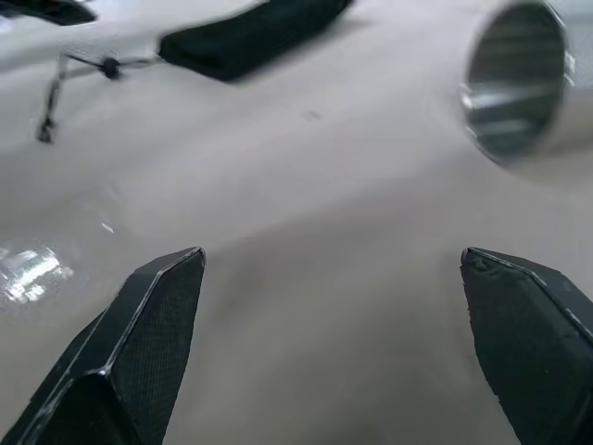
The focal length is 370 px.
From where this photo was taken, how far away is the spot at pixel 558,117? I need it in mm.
~132 millimeters.

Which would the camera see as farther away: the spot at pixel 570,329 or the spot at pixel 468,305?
The spot at pixel 468,305.

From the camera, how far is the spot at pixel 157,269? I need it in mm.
~76 millimeters.

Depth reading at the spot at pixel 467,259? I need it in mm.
~92 millimeters.

